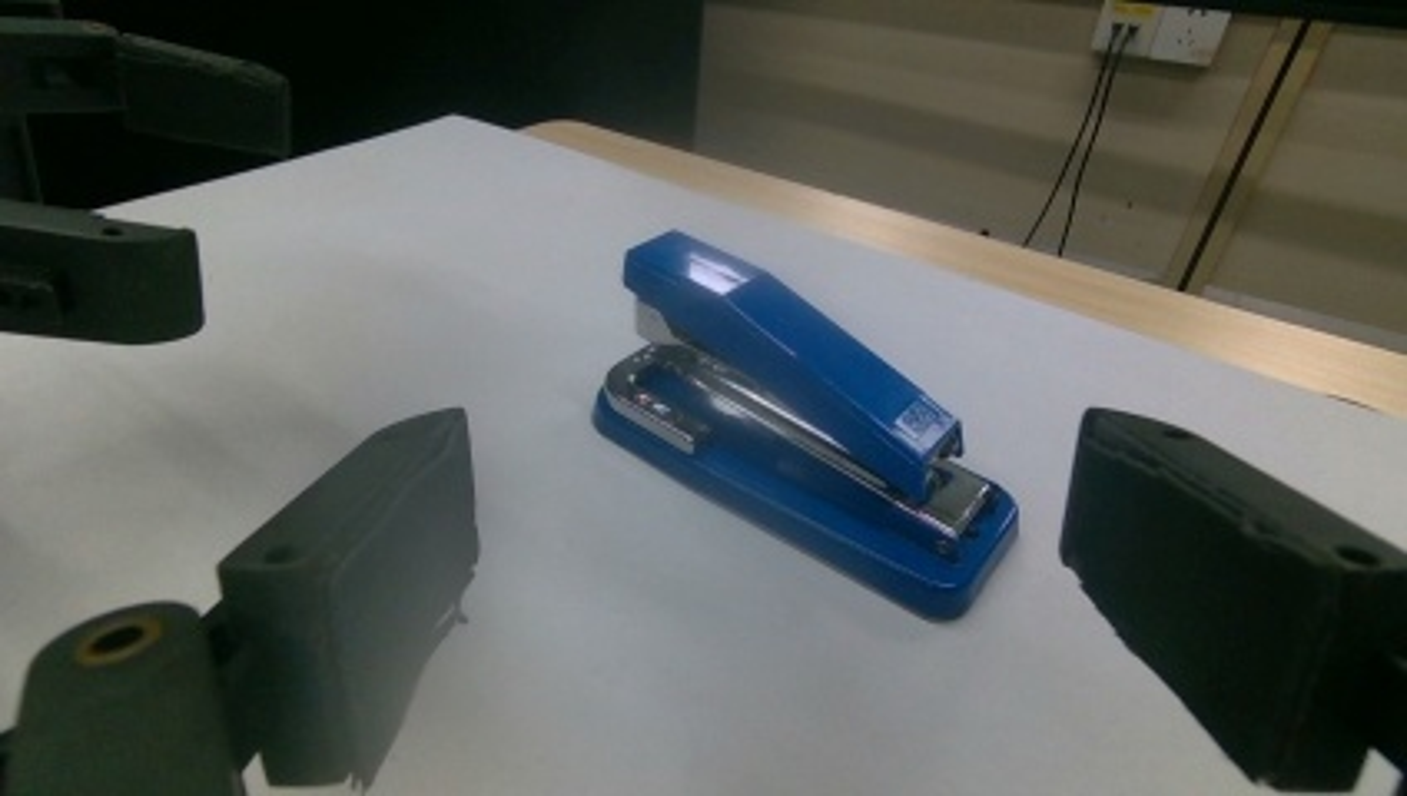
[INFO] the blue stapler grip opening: 6 centimeters
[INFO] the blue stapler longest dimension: 13 centimeters
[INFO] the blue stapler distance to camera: 21 centimeters
